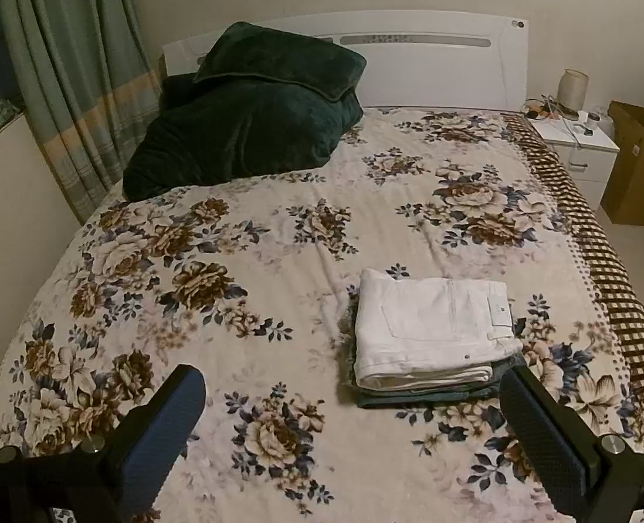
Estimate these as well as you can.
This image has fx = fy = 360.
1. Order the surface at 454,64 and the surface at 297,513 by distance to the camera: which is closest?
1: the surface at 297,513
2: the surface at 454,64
1
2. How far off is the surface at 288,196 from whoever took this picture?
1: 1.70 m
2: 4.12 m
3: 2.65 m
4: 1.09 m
4
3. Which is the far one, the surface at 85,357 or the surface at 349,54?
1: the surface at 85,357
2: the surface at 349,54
2
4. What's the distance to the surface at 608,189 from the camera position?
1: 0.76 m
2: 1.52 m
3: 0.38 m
2
